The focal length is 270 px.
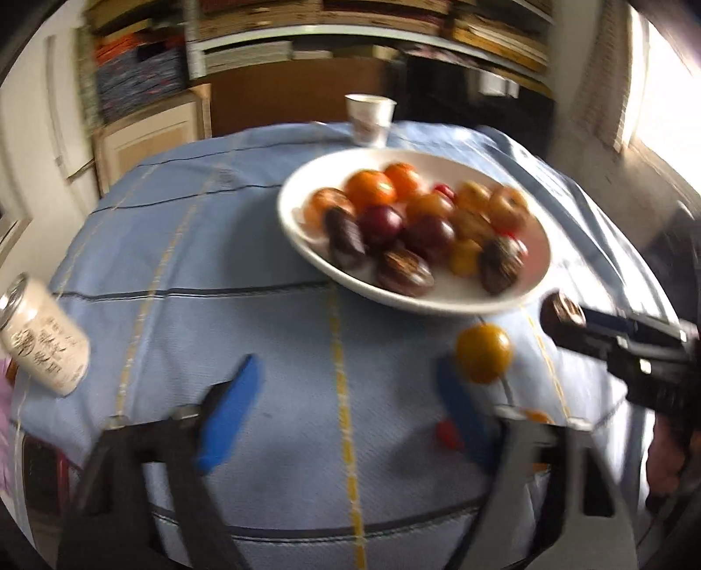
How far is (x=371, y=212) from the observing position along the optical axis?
0.19m

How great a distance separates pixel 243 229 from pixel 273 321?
115 mm

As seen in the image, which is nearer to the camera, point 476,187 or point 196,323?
point 196,323

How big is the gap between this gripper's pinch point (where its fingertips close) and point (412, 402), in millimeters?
53

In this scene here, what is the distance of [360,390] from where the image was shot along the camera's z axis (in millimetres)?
151

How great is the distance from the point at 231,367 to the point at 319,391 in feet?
0.19

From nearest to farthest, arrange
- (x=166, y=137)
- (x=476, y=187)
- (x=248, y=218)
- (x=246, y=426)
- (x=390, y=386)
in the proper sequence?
1. (x=246, y=426)
2. (x=390, y=386)
3. (x=476, y=187)
4. (x=248, y=218)
5. (x=166, y=137)

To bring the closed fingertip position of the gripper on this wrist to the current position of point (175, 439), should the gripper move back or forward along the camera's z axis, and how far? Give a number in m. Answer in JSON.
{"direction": "back", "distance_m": 0.075}

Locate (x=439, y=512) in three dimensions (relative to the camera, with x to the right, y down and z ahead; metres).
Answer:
(0.050, 0.120, 0.101)

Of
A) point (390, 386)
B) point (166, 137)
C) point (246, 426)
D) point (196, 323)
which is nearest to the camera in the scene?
point (246, 426)

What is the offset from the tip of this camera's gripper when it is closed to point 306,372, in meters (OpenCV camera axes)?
(-0.024, 0.016, 0.027)

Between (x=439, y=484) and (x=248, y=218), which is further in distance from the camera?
(x=248, y=218)

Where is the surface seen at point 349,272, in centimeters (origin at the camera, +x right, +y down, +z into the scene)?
(0.2, -1.2, 18.6)

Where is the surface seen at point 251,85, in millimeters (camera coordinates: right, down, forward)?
(-414, -890, 874)

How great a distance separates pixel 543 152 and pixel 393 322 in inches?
66.69

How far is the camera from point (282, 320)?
18.1 centimetres

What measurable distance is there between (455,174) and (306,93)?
40.13 inches

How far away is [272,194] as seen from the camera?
0.29 metres

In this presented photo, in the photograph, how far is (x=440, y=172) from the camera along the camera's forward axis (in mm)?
305

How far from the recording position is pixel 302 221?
8.64 inches

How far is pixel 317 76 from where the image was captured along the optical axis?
901 millimetres

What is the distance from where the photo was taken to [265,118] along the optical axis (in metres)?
0.99

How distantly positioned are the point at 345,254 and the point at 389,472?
0.439 feet

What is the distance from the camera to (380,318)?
0.606 feet

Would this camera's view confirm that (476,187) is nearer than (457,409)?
No

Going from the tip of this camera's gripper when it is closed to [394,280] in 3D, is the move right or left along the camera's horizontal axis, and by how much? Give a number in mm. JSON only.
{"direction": "right", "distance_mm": 30}

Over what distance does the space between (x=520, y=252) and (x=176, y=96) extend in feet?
4.46
